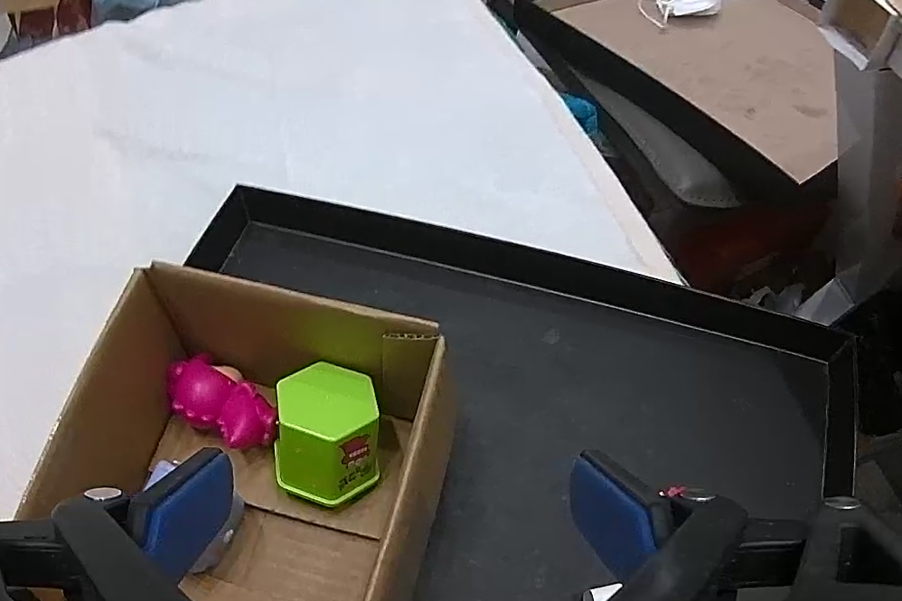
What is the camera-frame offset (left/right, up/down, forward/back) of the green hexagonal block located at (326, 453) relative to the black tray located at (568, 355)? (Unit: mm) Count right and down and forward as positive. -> -134, +38, -87
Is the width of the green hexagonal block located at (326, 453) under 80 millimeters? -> Yes.
